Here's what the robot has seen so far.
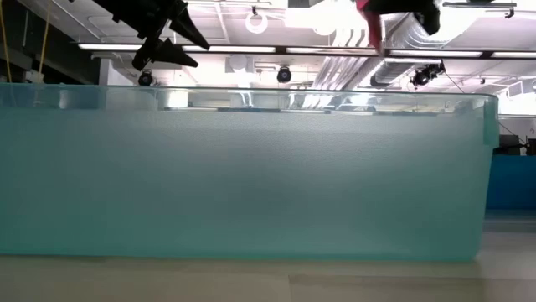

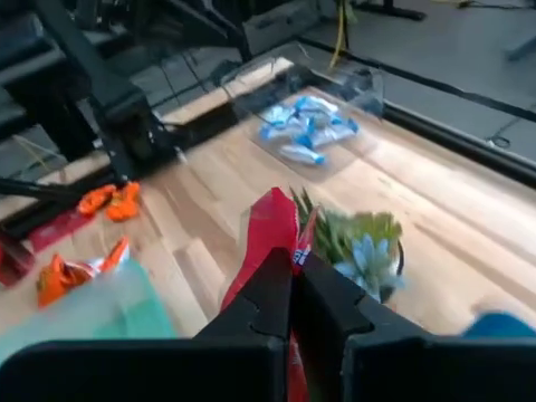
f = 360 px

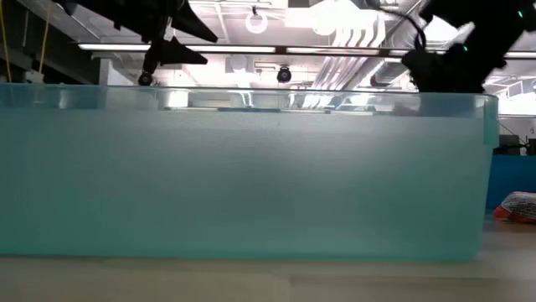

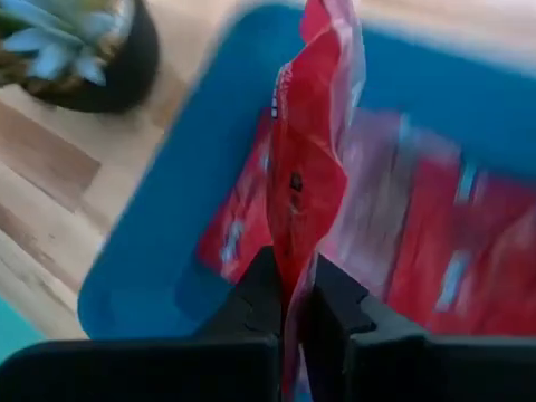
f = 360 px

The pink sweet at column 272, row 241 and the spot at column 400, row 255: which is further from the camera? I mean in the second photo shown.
the spot at column 400, row 255

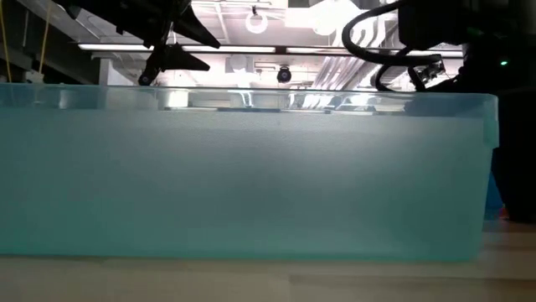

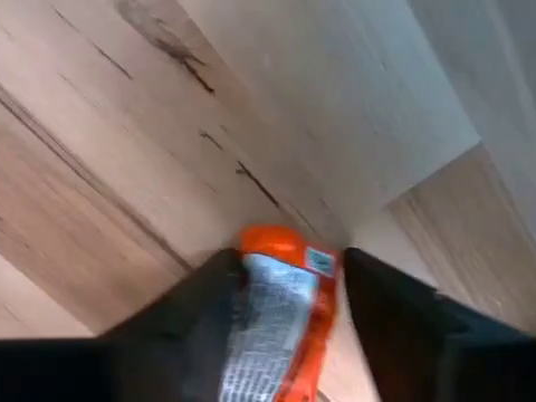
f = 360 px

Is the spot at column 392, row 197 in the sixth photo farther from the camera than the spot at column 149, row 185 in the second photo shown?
nope

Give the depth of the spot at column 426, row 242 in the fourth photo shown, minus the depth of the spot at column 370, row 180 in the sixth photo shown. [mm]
76 mm

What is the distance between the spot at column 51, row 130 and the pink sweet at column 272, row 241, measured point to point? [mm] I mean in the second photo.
around 1077 mm

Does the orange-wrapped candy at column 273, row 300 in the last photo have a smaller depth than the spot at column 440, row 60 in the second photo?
yep

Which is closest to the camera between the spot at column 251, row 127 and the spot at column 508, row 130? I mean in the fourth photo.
the spot at column 508, row 130

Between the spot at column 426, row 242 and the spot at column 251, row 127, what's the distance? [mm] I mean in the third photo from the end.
around 123 mm

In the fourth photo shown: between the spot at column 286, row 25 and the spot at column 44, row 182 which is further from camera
the spot at column 44, row 182

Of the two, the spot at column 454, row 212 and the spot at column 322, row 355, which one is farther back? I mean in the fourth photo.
the spot at column 454, row 212

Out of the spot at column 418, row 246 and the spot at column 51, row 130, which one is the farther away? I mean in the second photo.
the spot at column 51, row 130

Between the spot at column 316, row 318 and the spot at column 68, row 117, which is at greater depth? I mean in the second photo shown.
the spot at column 68, row 117

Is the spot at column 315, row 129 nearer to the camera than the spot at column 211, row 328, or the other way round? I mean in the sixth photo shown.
the spot at column 211, row 328

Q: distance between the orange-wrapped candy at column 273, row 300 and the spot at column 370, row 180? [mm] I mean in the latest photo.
around 43 mm

